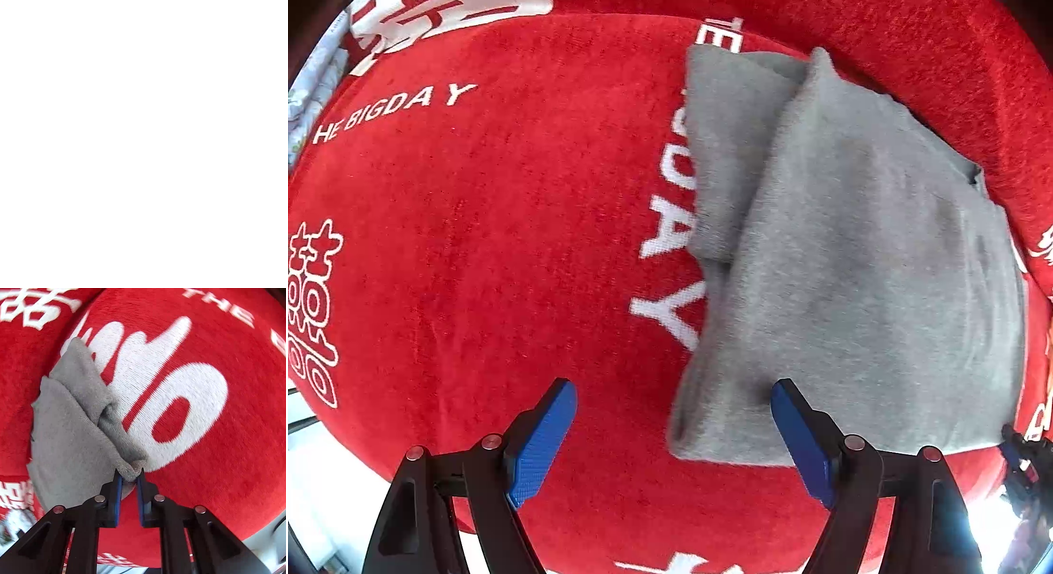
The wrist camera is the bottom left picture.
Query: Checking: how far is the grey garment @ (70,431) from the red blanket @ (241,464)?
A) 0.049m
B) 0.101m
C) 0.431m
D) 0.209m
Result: D
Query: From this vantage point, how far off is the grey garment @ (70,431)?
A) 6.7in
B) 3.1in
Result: A
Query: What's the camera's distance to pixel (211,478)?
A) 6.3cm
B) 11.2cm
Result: B
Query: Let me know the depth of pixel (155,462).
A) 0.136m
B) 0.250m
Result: A
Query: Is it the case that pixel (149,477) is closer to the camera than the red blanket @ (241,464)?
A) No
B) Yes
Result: A
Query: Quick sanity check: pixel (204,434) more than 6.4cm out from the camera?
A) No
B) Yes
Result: B
